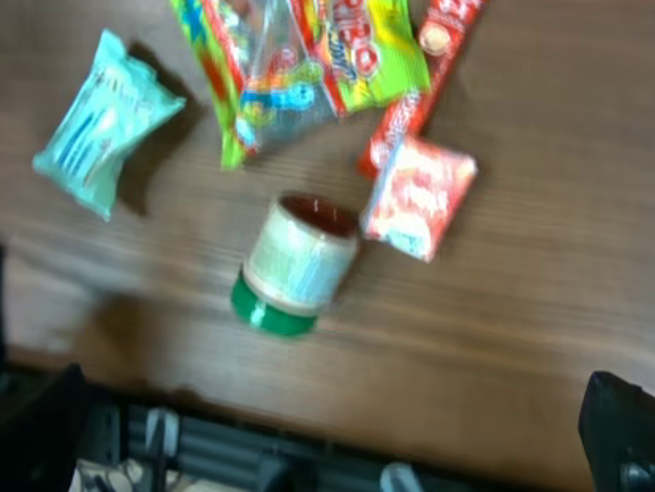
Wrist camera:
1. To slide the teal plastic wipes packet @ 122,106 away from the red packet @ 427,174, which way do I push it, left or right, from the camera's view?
Left.
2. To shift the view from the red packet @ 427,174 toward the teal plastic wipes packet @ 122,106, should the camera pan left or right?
Left.
